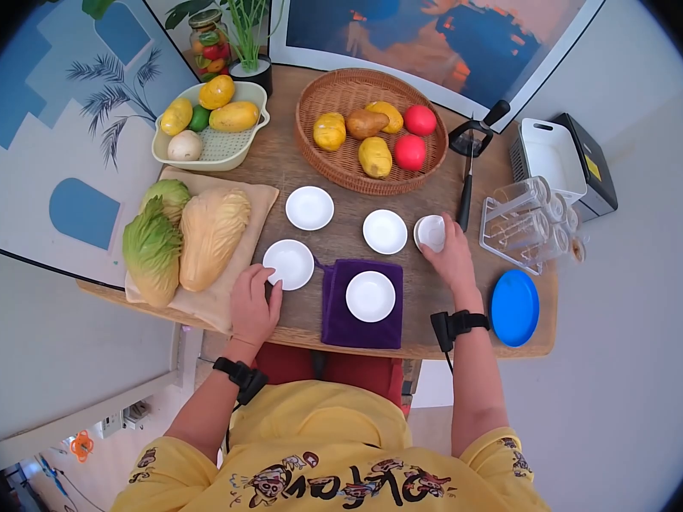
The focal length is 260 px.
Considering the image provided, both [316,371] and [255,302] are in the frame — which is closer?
[255,302]

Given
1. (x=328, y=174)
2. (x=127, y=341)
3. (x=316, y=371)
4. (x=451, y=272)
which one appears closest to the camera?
(x=451, y=272)

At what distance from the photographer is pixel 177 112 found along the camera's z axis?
38.7 centimetres

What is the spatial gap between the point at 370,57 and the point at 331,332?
63.6cm

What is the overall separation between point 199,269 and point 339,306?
23.8 centimetres

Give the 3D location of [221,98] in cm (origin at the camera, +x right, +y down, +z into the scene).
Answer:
(-23.5, -31.5, 41.3)

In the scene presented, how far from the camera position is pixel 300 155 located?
1.663 ft

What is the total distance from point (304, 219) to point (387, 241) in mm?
157

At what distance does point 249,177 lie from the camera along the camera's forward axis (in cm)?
48.2

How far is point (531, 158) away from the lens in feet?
1.746

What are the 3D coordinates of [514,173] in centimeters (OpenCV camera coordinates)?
(47.5, -23.2, 58.4)

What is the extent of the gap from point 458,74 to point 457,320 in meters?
0.581

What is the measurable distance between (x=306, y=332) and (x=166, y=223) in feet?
0.965

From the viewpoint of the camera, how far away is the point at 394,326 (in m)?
0.453

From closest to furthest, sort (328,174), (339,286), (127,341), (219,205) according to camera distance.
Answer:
(219,205), (339,286), (328,174), (127,341)

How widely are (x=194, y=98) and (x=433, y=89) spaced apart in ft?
1.961

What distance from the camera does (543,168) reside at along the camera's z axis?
0.521 meters

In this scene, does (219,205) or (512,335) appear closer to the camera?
(219,205)

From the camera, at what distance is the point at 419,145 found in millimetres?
473

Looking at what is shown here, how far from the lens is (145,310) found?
1.354ft

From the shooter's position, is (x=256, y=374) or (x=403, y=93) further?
(x=403, y=93)

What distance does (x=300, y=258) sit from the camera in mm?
441

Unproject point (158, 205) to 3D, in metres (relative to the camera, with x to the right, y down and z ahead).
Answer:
(-0.272, -0.079, 0.318)
